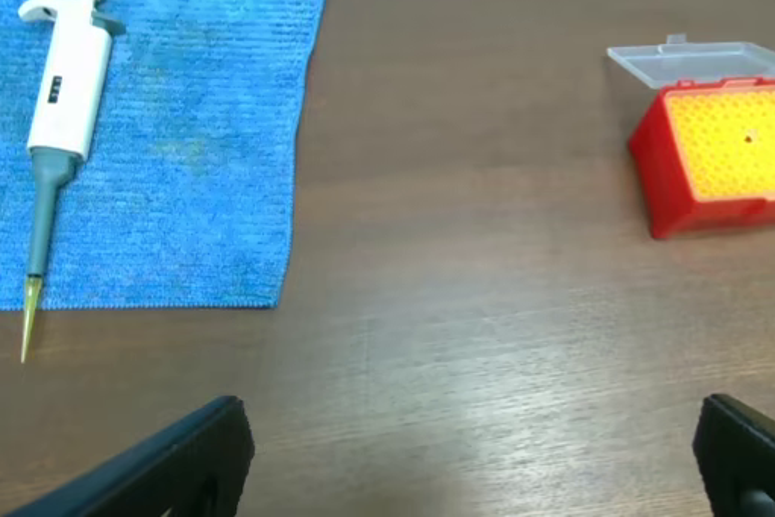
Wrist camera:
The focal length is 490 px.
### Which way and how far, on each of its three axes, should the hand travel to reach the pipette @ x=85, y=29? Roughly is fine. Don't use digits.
left: eleven inches, then up: two inches, then forward: eleven inches

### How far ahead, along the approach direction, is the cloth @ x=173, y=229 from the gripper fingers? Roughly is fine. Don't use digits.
eight inches

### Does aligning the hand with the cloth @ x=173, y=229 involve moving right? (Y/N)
N

